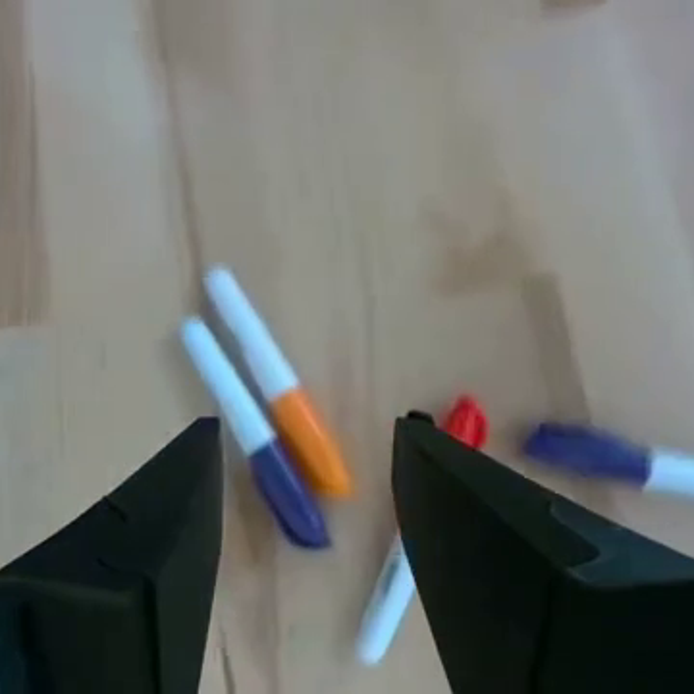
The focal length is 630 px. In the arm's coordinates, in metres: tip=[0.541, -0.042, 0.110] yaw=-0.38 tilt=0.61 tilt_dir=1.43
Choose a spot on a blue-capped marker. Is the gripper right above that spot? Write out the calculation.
Blue-capped marker: at (290, 500)
Going straight down, the gripper lands at: (339, 469)
Gap right in the image: about -0.017 m
Gap up in the image: about -0.010 m
Image right, in the arm's axes = (cos(yaw), sin(yaw)) = (cos(-0.38), sin(-0.38)) = (0.929, -0.371)
Image up, in the arm's axes = (-sin(yaw), cos(yaw)) = (0.371, 0.929)
Move = gap right * image right + gap up * image up = -0.017 * (0.929, -0.371) + (-0.010) * (0.371, 0.929) = (-0.020, -0.003) m
New position = tip + move = (0.541, -0.042) + (-0.020, -0.003) = (0.521, -0.045) m
Length of the move = sqrt((-0.020)^2 + (-0.003)^2) = 0.02022 m
Lined up (within 0.02 m)? 0.02022 >= 0.02, so no
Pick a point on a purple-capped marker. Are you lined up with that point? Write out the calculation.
Purple-capped marker: at (581, 450)
Going straight down, the gripper lands at: (339, 469)
Gap right in the image: about 0.073 m
Gap up in the image: about 0.006 m
Image right, in the arm's axes = (cos(yaw), sin(yaw)) = (cos(-0.38), sin(-0.38)) = (0.929, -0.371)
Image up, in the arm's axes = (-sin(yaw), cos(yaw)) = (0.371, 0.929)
Move = gap right * image right + gap up * image up = 0.073 * (0.929, -0.371) + 0.006 * (0.371, 0.929) = (0.070, -0.022) m
New position = tip + move = (0.541, -0.042) + (0.070, -0.022) = (0.611, -0.064) m
Length of the move = sqrt(0.070^2 + (-0.022)^2) = 0.073 m
Lined up (within 0.02 m)? 0.073 >= 0.02, so no
